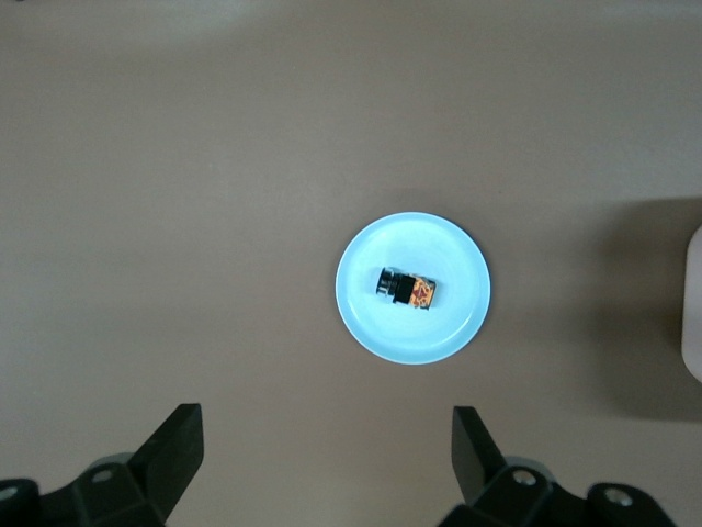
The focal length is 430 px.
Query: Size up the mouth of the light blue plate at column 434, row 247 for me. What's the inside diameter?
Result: 17 cm
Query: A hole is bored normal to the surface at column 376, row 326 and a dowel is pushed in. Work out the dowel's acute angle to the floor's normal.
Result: 8°
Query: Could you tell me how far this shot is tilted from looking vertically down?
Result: 12°
